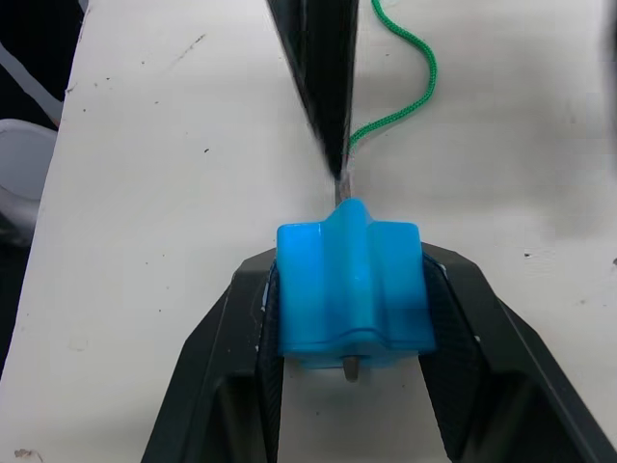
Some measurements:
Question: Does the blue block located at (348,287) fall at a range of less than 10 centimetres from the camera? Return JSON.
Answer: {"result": true}

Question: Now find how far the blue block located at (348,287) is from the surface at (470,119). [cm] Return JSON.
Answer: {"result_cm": 8.2}

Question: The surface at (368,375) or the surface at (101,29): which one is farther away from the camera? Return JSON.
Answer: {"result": "surface at (101,29)"}

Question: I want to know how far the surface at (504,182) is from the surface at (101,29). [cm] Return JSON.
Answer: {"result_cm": 15.9}

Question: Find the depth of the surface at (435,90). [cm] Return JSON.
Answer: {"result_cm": 12.7}

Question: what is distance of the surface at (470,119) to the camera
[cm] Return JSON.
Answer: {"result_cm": 12.2}

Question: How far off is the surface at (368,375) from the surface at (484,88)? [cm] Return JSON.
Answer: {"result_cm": 10.2}

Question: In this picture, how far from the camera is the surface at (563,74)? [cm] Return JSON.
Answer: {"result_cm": 12.9}

